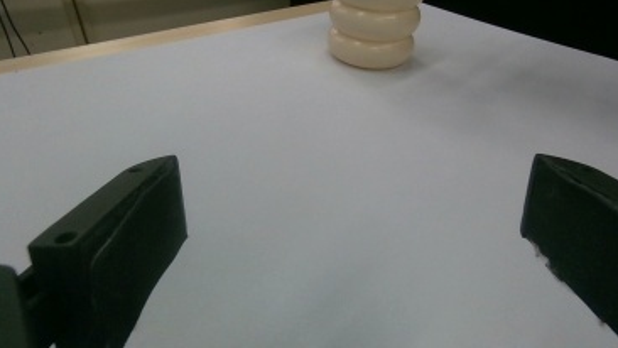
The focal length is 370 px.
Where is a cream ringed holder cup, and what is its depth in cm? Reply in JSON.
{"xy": [374, 5], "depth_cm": 37.1}
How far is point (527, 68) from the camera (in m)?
0.448
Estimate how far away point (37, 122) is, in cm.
29.2
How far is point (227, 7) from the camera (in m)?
1.697
